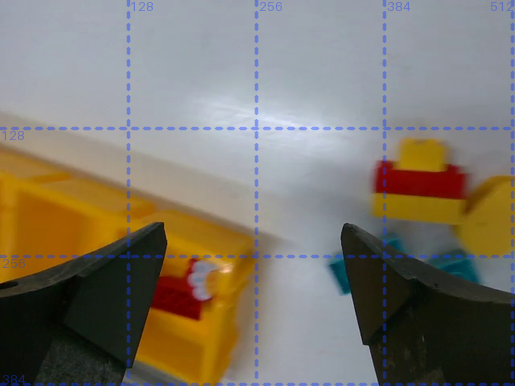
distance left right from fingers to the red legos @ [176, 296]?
Something like 8.6cm left.
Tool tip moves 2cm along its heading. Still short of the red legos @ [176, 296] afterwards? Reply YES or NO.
YES
